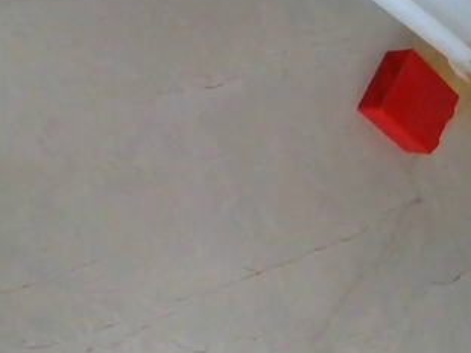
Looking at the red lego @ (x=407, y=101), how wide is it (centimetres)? roughly 4.1 cm
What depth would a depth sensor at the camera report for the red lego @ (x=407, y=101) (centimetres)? roughly 25.9 cm
